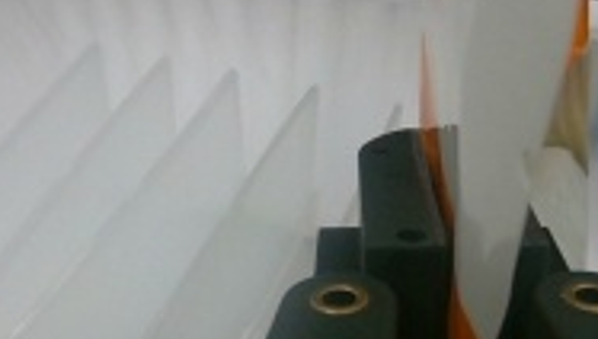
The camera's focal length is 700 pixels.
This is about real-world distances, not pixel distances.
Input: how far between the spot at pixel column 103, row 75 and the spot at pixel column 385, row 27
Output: approximately 3.8 in
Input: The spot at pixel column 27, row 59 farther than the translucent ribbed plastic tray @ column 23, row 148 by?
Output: approximately 1.9 in
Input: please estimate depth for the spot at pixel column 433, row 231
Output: approximately 3.3 in
